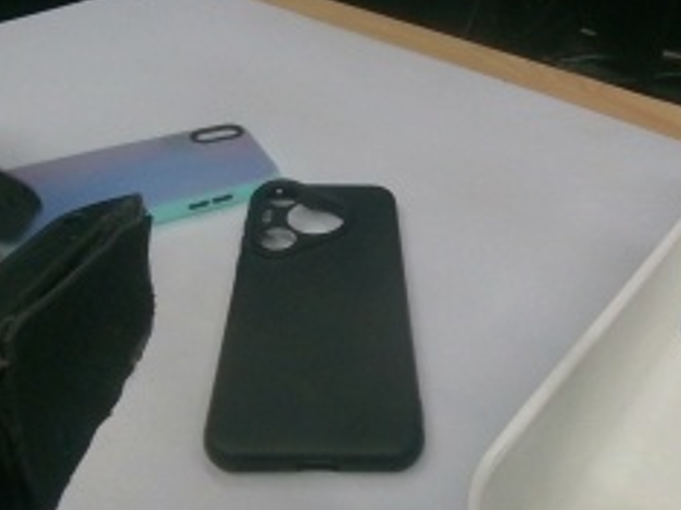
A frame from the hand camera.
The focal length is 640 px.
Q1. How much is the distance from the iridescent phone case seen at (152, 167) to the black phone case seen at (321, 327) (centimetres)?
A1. Just about 16.6 centimetres.

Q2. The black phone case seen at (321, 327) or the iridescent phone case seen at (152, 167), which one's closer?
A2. The black phone case is nearer the lens.

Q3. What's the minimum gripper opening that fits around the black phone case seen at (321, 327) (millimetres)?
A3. It measures about 74 millimetres.

